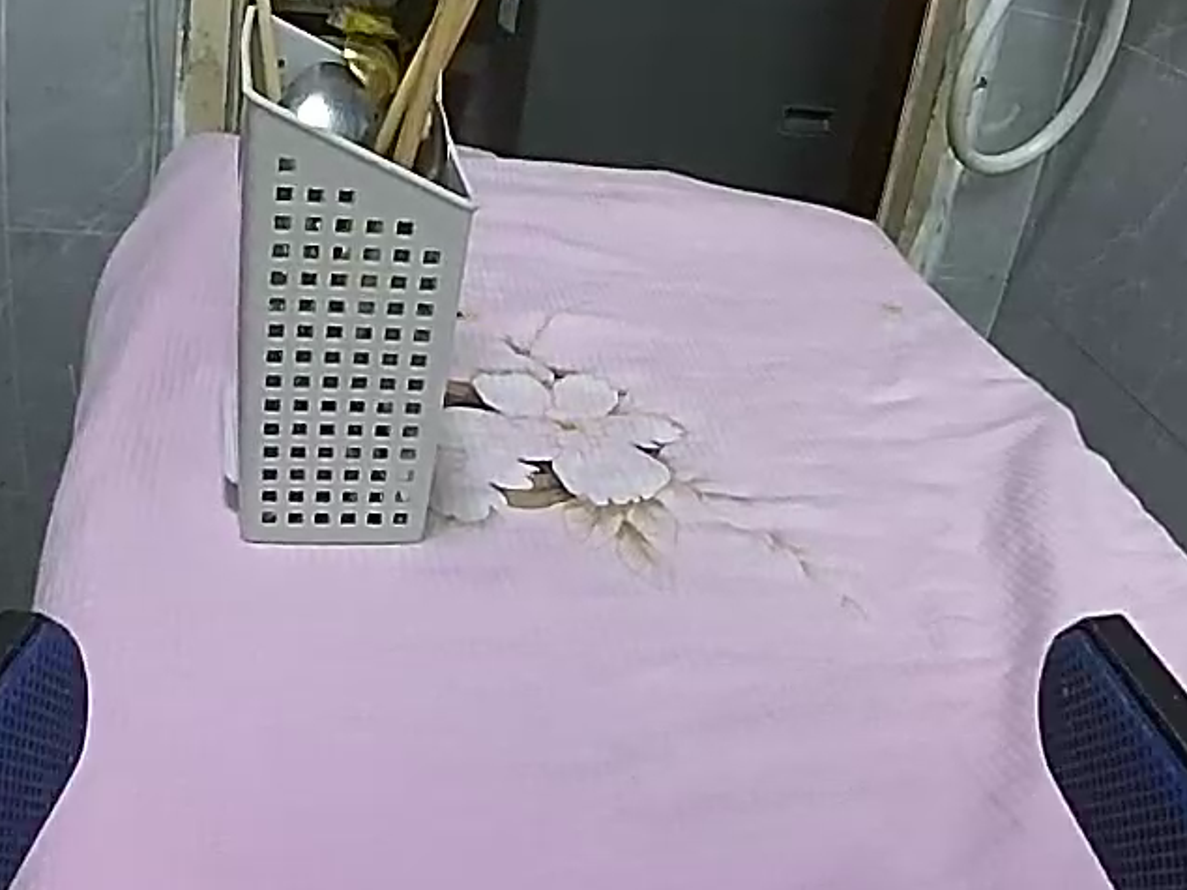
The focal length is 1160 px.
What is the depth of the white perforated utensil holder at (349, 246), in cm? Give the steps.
True span ≈ 7.1 cm
Edge pixels: (240, 316), (455, 319)
Span in pixels = sqrt((455 - 240)^2 + (319 - 316)^2) = 215 px
Depth = focal length * true span / span in pixels = 1160 * 7.1 / 215 = 38.3 cm
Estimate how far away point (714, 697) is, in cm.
36.5
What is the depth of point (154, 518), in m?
0.400
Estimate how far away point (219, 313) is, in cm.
52.3
